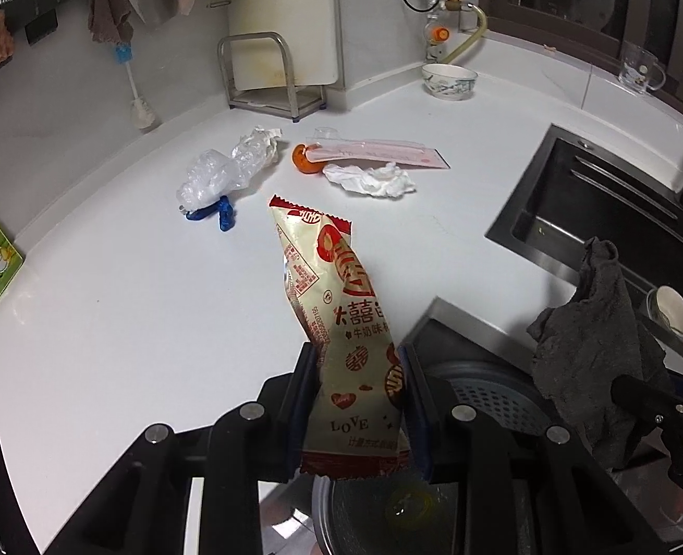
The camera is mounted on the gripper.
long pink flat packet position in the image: (384,156)
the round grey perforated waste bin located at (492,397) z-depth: 30.7 cm.
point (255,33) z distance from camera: 41.0 cm.
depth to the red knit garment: Red knit garment not found.
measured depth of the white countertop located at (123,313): 27.6 cm.
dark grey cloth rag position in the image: (592,339)
